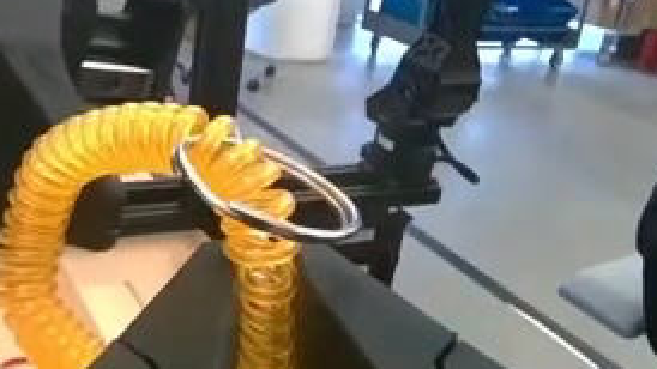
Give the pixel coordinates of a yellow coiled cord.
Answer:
(262, 307)

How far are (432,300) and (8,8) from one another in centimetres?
242.1

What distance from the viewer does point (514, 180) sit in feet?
12.033

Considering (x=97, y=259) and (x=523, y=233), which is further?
(x=523, y=233)

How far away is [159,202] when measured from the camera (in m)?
0.709

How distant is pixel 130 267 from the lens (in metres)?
0.631

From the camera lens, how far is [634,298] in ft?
2.652

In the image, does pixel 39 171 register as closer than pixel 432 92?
Yes

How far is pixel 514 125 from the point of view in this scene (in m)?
4.540

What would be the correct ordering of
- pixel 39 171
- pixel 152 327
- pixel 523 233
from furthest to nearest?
pixel 523 233
pixel 39 171
pixel 152 327

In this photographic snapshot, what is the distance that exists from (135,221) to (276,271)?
0.605 metres

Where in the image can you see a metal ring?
(264, 190)

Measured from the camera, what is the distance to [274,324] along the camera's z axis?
99 mm

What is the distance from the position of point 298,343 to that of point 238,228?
17 millimetres

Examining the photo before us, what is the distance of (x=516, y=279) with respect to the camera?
2.756 metres

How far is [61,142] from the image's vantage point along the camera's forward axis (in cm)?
10.5

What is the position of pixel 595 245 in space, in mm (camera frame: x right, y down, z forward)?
(979, 223, 3131)

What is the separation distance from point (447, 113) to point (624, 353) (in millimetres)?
1851

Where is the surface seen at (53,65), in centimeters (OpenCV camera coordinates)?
(-5.6, -2.4, 15.0)
